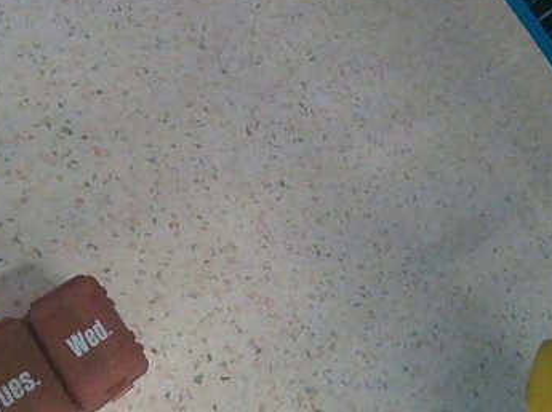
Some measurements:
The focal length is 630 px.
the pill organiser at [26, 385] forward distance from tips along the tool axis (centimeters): 6.3
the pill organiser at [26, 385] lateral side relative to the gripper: left
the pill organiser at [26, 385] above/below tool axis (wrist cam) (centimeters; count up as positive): -7.5
